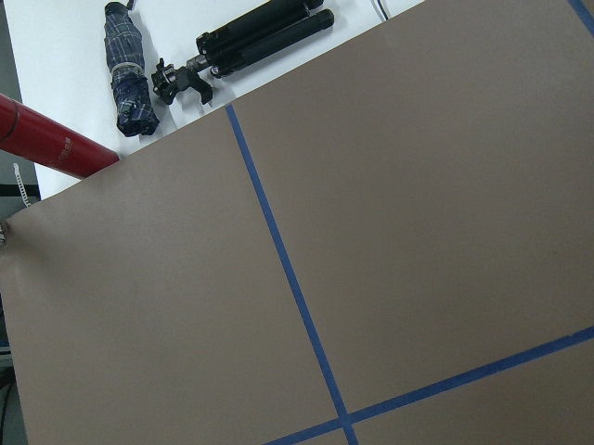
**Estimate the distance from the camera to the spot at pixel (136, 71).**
27.1 inches

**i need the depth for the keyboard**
not visible

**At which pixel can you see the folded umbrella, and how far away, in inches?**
(128, 69), 26.9 inches

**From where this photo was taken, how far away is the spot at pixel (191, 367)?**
20.0 inches

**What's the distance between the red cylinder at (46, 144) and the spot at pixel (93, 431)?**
14.7 inches

